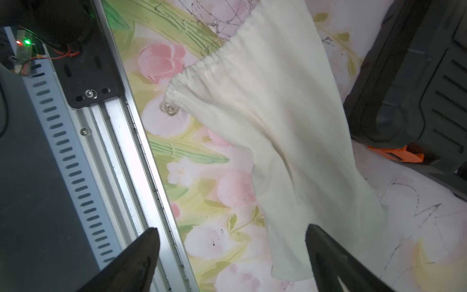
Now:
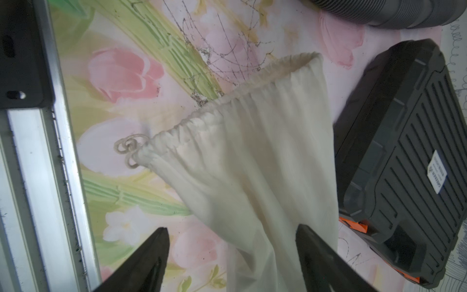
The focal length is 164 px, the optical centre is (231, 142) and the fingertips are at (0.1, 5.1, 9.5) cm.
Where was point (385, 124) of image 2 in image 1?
[426, 26]
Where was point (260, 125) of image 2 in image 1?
[249, 54]
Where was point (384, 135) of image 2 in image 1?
[426, 37]
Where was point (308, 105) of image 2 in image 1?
[284, 19]
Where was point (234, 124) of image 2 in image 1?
[230, 61]
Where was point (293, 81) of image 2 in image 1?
[264, 3]
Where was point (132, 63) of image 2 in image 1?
[163, 51]
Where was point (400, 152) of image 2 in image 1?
[458, 54]
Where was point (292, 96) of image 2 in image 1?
[267, 18]
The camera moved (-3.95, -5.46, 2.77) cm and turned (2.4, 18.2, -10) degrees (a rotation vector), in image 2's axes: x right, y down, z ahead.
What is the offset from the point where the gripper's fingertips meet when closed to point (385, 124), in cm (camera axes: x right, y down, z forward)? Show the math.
In image 1: (426, 26)
Lens distortion: small
Without the rotation = (426, 26) rotated by (-2.4, -18.2, 10) degrees = (341, 85)
Shift in x = 341 − 385 = -44 px
Pixels from centre = 341 − 231 = 110 px
Depth = (focal length × move right − pixels from centre × move ahead) ÷ shift = (164 × (-3.95) − 110 × 2.77) ÷ (-44) = (-647.8 − 304.7) ÷ (-44) = -952.5 ÷ (-44) = 21.6 cm
Right of the camera ≈ 20.4 cm
Down from the camera ≈ -2.2 cm
From the fingertips = (right, down, depth) − fingertips = (20.4, -2.2, 21.6) − (0.1, 5.1, 9.5) = (20.3, -7.3, 12.1) cm
If I closed now, would that point be between the fingertips? no
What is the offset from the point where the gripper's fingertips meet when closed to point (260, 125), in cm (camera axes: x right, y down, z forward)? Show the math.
In image 1: (249, 54)
Lens distortion: small, but non-square pixels can throw off triangulation
Estimated depth ≈ 11.7 cm
Right of the camera = (x − centre x) × depth ÷ focal length = (260 − 231) × 11.7 ÷ 164 = 2.1 cm
Down from the camera = (y − centre y) × depth ÷ focal length = (125 − 142) × 11.7 ÷ 164 = -1.2 cm
From the fingertips = (right, down, depth) − fingertips = (2.1, -1.2, 11.7) − (0.1, 5.1, 9.5) = (2.0, -6.3, 2.2) cm
If I closed now, would that point be between the fingertips? no
